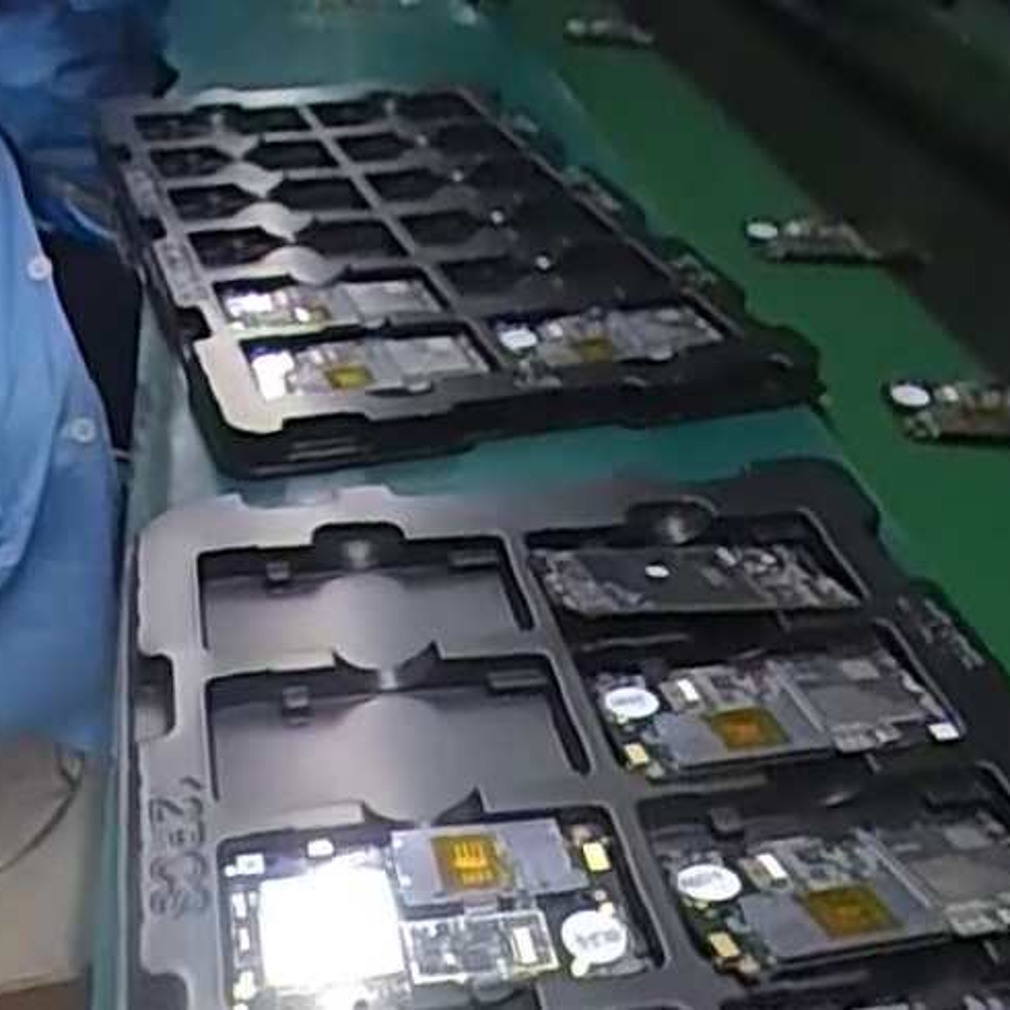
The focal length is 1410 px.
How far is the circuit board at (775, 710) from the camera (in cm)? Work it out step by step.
Endpoints: (608, 730), (929, 690)
Physical span ≈ 12.2 cm
Apparent span = √((929 − 608)² + (730 − 690)²) = 323 px
Distance = focal length × physical span ÷ apparent span = 1410 × 12.2 ÷ 323 = 53.3 cm
